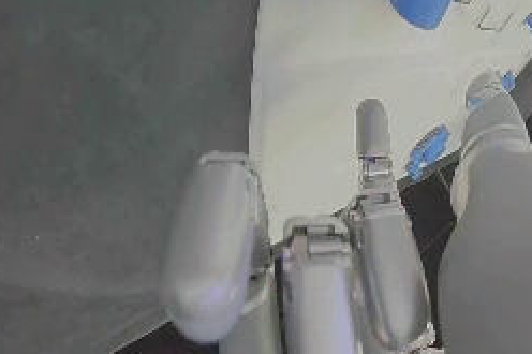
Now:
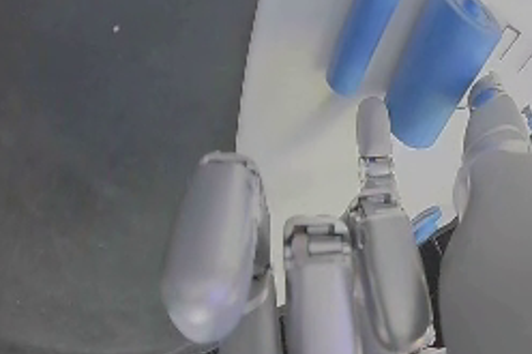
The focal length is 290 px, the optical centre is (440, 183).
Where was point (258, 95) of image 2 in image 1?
out of view
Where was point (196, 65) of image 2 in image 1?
out of view
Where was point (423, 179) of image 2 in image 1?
[431, 85]
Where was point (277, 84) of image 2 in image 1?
out of view
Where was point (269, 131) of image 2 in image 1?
[287, 15]
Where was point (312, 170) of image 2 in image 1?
[325, 62]
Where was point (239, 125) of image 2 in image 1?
[259, 8]
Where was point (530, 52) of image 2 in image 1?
out of view
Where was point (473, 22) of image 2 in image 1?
out of view
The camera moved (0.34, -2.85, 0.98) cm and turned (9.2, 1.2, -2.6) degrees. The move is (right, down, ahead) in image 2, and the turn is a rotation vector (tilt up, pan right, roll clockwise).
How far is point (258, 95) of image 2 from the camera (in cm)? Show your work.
In image 1: out of view, so can't triangulate
Depth ~ 9.7 cm
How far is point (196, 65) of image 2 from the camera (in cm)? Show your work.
In image 1: out of view, so can't triangulate
Depth ~ 7.4 cm
